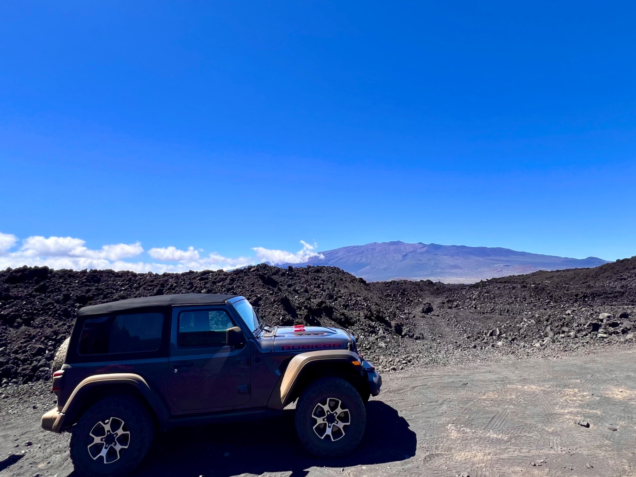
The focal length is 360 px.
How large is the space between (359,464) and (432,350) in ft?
24.0

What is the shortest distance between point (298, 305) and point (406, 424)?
7.81 meters

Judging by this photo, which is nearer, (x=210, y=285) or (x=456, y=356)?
(x=456, y=356)

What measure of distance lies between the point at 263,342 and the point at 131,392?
174 cm

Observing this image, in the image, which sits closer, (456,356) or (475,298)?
(456,356)

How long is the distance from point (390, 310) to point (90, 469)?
13419 mm

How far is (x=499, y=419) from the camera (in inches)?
222

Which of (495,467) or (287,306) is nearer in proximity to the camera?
(495,467)

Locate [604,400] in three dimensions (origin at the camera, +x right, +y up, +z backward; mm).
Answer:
(4815, -2750, -6445)

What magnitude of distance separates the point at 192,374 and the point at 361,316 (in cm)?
951

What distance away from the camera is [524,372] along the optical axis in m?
8.47

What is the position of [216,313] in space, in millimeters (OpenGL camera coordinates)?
(-1345, -990, -4724)

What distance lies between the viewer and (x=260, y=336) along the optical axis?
5.03 metres

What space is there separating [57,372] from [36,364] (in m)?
6.14

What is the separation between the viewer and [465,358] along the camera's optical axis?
10055mm

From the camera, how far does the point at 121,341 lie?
4.50 meters

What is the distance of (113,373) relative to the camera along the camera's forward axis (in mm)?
4322

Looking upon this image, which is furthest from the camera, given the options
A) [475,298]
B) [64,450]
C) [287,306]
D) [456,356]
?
[475,298]

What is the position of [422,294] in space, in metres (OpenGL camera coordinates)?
(6.24, -3.39, -22.30)

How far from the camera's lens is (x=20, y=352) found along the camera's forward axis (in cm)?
919

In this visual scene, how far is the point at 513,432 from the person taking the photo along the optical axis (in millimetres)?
5197

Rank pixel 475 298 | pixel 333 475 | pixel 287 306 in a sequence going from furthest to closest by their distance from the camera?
pixel 475 298 → pixel 287 306 → pixel 333 475

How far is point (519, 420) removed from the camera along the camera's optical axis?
5.62 m
